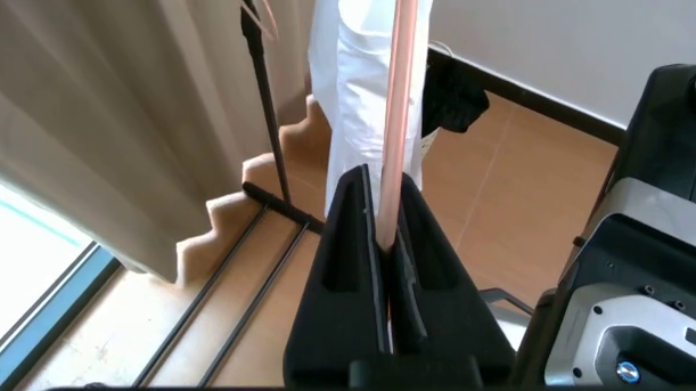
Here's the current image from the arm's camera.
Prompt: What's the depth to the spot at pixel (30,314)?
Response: Roughly 42.7 in.

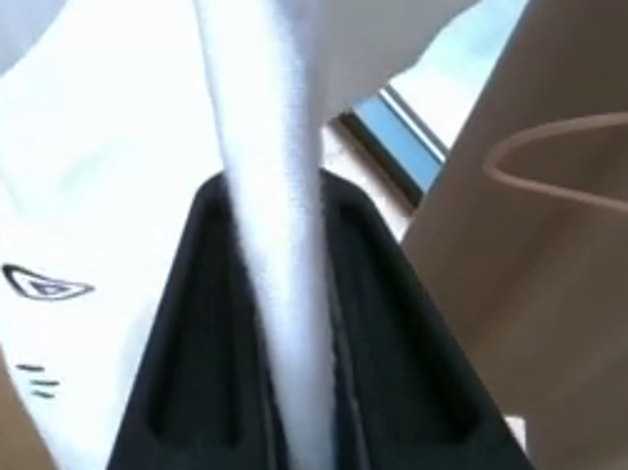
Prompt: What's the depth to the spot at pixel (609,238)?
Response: Roughly 35.4 in.

